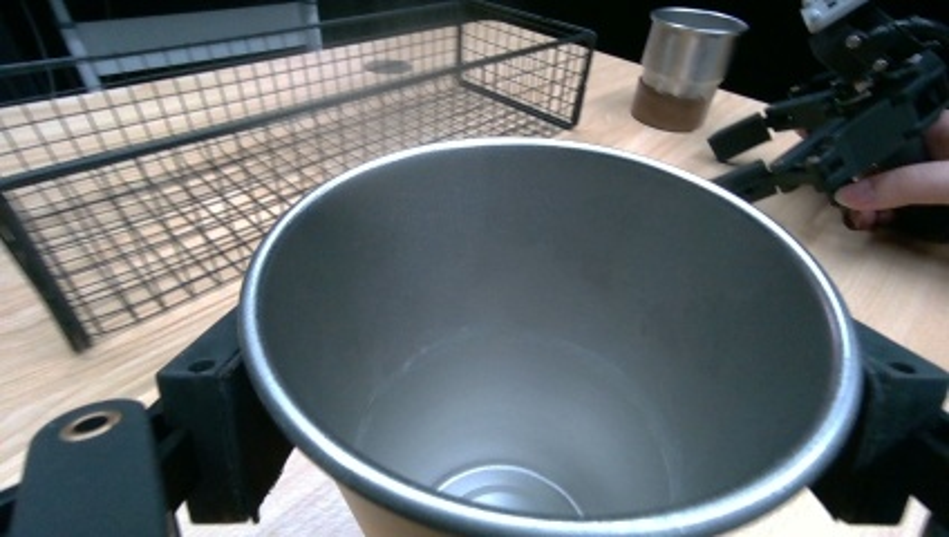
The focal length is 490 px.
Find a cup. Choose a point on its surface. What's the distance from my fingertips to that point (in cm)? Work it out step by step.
Where the fingertips would meet: pixel (516, 301), depth: about 11.4 cm
Cup: pixel (692, 34), depth: about 37.8 cm
Forward = object depth - fingertip depth = 37.8 - 11.4 = 26.4 cm
Right of the fingertips: about 16.1 cm
Down from the fingertips: about -19.1 cm
Straight-line distance = sqrt(forward^2 + right^2 + down^2) = sqrt(26.4^2 + 16.1^2 + (-19.1)^2) = 36.3 cm
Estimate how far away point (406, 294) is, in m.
0.103
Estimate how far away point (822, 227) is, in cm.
32.3
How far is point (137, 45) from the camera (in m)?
1.485
